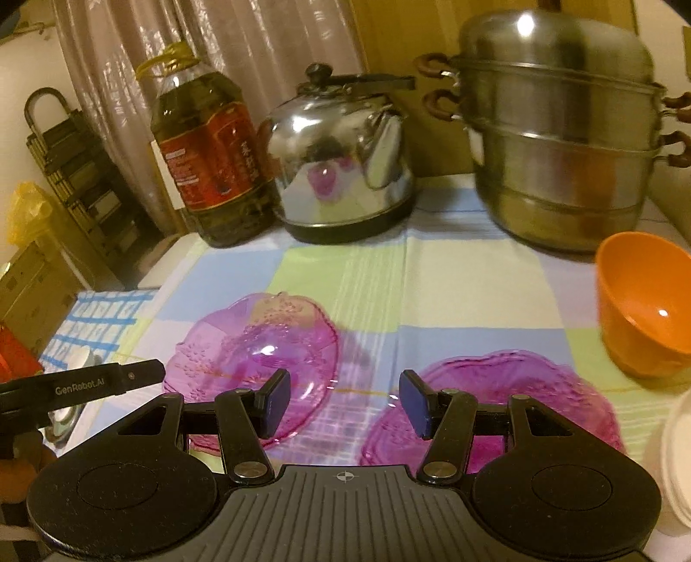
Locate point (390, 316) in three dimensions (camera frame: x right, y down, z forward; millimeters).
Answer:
(50, 20, 337)

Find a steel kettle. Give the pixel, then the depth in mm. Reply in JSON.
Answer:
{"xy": [340, 164], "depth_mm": 387}

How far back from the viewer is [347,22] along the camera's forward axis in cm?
94.8

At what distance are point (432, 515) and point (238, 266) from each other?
0.47 metres

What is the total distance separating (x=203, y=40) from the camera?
1057mm

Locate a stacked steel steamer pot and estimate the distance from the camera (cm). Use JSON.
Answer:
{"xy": [561, 143], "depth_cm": 23.6}

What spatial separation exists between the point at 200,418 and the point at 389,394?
0.21 metres

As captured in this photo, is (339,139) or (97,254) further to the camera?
(97,254)

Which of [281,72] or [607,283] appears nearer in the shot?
[607,283]

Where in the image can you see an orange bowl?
[643,302]

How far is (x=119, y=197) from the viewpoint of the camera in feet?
5.98

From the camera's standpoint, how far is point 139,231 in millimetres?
2005

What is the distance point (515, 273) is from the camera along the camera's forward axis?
33.2 centimetres

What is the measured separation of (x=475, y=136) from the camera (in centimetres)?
33.5

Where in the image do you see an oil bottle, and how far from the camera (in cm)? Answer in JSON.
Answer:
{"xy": [207, 159], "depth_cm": 42.0}

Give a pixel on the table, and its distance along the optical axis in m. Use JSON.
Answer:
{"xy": [475, 276], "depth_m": 0.344}

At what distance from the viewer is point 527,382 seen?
0.20 metres

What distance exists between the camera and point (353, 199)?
414 millimetres

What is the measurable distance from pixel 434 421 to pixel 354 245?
37.2cm

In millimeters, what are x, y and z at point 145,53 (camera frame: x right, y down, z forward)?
(-1058, -1301, 1095)

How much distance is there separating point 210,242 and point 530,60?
1.768ft

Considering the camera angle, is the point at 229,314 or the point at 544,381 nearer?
the point at 544,381
